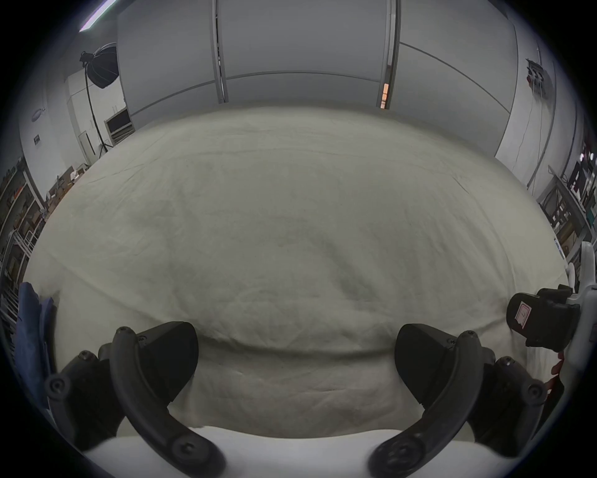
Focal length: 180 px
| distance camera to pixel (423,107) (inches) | 29.4 |
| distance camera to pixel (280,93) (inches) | 34.0 |
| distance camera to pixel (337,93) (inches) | 32.7 |
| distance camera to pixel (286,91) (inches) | 33.5 |
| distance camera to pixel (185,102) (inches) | 33.9 |
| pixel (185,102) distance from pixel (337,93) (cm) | 107.6 |
